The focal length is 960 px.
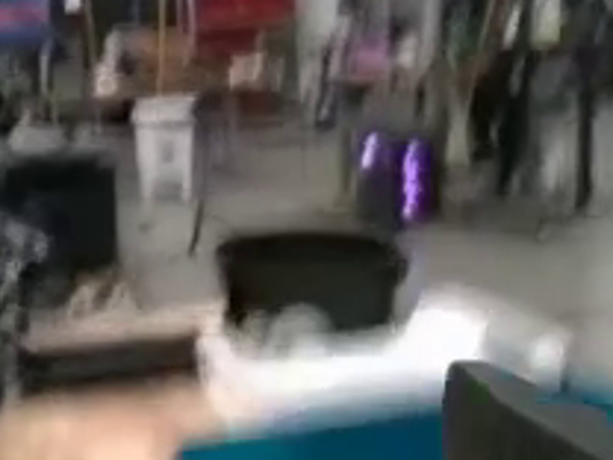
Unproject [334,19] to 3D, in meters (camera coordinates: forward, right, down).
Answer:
(5.406, 0.130, -1.149)

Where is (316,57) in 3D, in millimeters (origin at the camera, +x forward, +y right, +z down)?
(5438, 36, -948)

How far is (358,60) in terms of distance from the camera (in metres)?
5.50

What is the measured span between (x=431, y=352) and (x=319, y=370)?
80 millimetres

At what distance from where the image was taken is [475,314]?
691 millimetres

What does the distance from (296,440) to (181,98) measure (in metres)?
4.81

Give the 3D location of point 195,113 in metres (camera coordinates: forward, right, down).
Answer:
(5.301, -0.615, -0.640)

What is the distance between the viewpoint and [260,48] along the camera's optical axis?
5325mm

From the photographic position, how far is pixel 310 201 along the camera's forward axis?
5501mm

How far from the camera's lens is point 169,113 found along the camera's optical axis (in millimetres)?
5190

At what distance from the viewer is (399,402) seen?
1.814 ft

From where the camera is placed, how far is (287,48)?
5371 millimetres

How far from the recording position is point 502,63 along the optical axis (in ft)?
17.78

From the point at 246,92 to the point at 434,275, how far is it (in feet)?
5.11

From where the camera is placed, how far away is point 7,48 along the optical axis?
1004mm

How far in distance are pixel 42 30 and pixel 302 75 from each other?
4.52m

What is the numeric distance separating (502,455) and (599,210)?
5598 mm

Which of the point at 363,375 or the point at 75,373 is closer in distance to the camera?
the point at 363,375

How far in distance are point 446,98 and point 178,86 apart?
1.51 m
